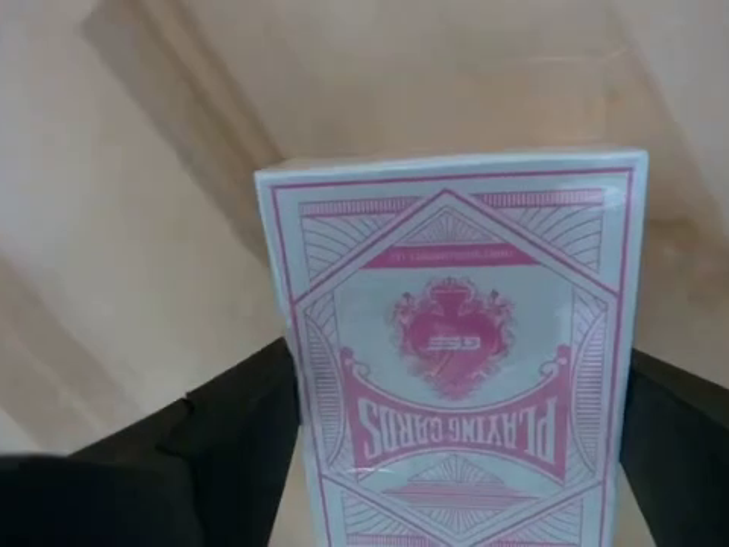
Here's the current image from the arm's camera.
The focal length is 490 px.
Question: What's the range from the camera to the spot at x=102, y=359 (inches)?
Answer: about 5.1 in

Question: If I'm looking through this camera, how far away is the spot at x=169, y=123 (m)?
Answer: about 0.106 m

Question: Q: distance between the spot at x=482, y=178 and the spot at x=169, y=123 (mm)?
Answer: about 67 mm

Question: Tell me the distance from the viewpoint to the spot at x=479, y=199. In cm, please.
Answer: about 8.2 cm

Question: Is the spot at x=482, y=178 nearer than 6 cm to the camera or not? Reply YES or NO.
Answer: NO

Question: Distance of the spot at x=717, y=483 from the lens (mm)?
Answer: about 65 mm

